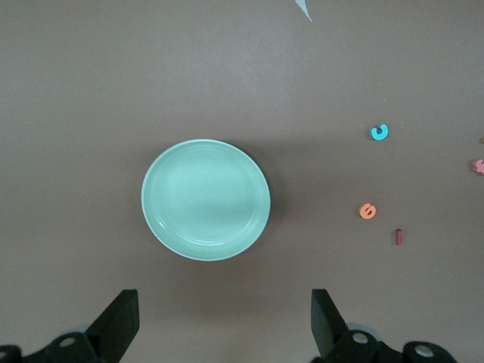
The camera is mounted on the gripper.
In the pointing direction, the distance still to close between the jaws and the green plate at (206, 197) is 30.8 centimeters.
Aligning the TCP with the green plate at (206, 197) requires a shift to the left.
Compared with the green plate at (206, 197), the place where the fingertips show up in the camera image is lower.
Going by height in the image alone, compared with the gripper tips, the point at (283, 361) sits lower.
